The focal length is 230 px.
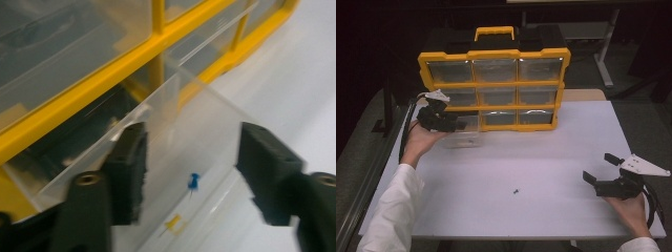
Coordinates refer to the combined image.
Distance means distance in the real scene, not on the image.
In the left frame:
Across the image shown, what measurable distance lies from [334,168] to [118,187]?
0.253m

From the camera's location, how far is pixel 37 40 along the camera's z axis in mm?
100

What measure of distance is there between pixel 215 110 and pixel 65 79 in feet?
0.598

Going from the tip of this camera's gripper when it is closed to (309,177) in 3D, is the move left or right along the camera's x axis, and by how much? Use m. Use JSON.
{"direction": "right", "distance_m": 0.029}

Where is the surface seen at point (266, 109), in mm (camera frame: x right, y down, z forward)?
(117, -19, 269)

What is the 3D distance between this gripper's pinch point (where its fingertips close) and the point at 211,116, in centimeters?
15.6

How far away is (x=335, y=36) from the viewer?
1.089ft

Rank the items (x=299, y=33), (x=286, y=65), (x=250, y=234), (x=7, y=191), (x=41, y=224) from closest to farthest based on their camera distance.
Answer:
(x=41, y=224) → (x=7, y=191) → (x=250, y=234) → (x=286, y=65) → (x=299, y=33)

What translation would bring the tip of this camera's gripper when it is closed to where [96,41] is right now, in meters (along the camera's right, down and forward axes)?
(-0.050, -0.052, 0.007)

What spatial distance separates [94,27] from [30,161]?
13.3 cm

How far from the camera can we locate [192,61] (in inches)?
8.64

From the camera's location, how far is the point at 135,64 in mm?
147

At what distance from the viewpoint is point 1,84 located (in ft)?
0.330

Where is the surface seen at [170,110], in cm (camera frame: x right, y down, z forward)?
(0.3, -1.4, 20.7)

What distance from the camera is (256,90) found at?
28.3 centimetres

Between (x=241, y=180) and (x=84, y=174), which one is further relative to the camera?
(x=241, y=180)

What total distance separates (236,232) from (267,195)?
0.499ft

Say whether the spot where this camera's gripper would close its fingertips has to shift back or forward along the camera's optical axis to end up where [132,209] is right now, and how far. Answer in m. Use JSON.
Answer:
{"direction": "back", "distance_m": 0.035}

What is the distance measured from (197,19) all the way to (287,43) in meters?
0.223

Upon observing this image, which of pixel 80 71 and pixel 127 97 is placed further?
pixel 127 97

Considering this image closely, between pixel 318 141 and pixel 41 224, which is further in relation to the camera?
pixel 318 141

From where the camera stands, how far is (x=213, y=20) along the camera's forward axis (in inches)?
7.05

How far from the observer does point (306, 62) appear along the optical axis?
1.005 ft

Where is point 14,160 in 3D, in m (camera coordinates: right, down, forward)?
(-0.086, 0.019, 0.130)

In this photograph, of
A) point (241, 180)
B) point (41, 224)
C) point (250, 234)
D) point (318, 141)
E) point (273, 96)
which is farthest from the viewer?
point (273, 96)

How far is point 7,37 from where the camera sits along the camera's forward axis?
91mm
